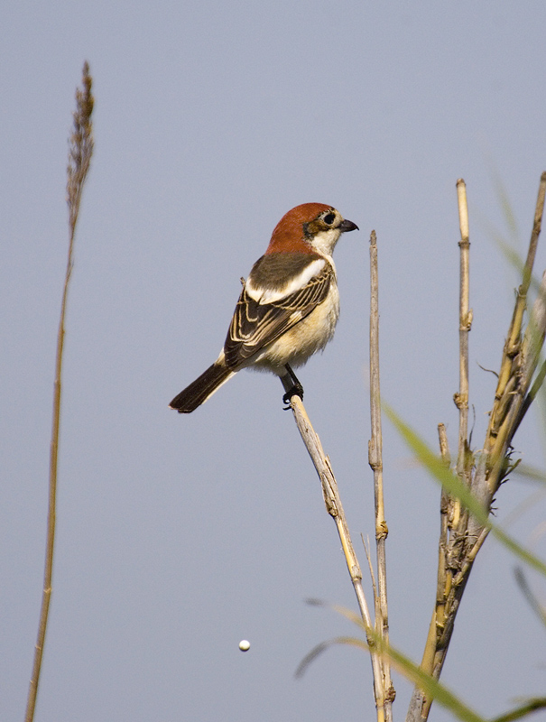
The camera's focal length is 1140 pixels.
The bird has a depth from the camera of 76.1 cm.
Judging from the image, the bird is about 17.0 cm long.
